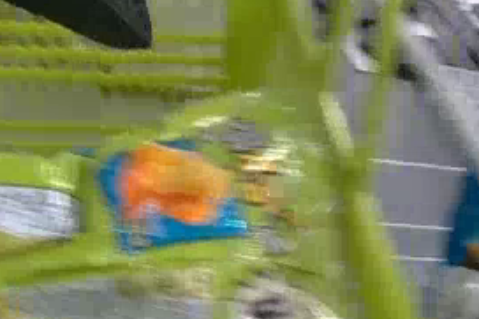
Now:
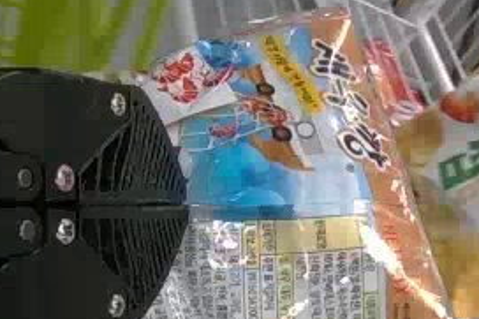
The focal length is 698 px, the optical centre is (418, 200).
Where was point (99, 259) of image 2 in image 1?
on the gripper
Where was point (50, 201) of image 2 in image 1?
on the gripper
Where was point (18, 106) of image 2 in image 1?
on the gripper
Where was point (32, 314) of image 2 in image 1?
on the gripper
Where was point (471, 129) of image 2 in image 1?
out of view
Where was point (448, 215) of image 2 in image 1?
out of view
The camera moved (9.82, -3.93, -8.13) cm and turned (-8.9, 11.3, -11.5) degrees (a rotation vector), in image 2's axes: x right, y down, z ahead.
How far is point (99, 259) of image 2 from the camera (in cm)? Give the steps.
Match in image 1: it moves with the camera, so can't triangulate
Depth ≈ 12.9 cm
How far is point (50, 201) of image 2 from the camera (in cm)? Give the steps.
Match in image 1: it moves with the camera, so can't triangulate
Depth ≈ 11.9 cm
